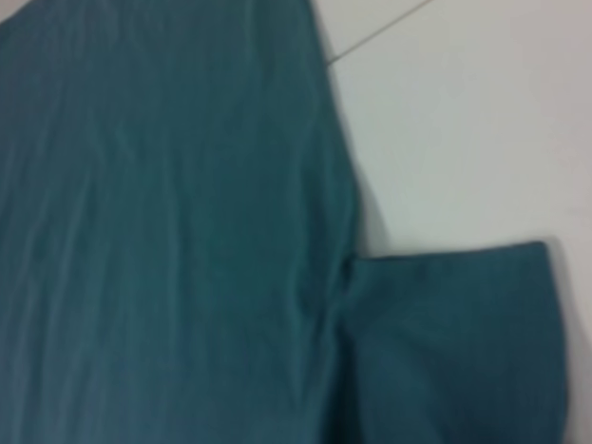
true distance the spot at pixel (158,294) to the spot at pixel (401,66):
180 millimeters
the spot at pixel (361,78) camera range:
300 millimeters
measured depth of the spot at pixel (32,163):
463 millimeters
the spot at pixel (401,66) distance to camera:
288 millimeters
